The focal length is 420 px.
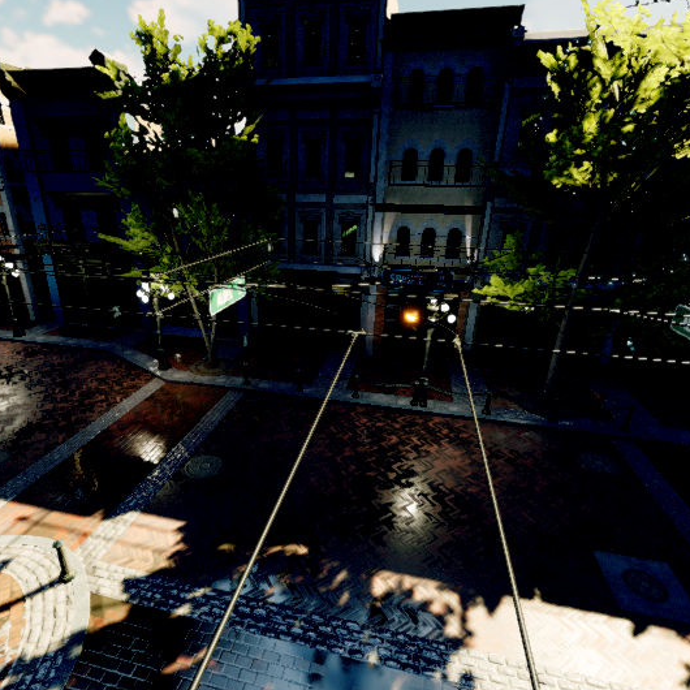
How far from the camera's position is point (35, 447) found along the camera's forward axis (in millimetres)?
11085

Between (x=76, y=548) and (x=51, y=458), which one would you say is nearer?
(x=76, y=548)

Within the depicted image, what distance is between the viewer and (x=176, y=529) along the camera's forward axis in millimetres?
8718

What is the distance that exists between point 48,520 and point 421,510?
8.28 m

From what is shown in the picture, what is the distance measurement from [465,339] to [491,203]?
5278 mm

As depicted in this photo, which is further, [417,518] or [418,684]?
[417,518]

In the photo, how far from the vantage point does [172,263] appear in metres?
15.2

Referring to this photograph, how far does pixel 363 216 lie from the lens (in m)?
16.8

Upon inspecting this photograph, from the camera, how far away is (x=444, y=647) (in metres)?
6.82

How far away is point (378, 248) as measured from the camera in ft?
55.7

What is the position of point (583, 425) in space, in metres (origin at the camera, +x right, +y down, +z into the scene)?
(7.40, 2.50, 13.49)

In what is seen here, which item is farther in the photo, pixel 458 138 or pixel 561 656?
pixel 458 138

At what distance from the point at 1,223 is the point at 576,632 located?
2670 cm

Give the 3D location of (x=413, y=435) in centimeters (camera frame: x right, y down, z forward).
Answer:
(202, 272, 1267)

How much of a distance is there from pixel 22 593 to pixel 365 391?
1061cm

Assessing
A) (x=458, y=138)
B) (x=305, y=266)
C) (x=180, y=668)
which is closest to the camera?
(x=180, y=668)

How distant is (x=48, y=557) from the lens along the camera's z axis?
306 inches

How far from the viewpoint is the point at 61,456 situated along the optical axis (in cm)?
1076

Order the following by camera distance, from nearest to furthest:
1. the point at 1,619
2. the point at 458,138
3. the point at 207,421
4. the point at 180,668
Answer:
the point at 180,668
the point at 1,619
the point at 207,421
the point at 458,138

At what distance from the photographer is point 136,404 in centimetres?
1355

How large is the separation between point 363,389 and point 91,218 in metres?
14.8

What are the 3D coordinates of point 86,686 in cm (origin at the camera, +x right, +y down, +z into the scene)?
(-380, 502, 585)

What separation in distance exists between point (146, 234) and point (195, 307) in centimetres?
325
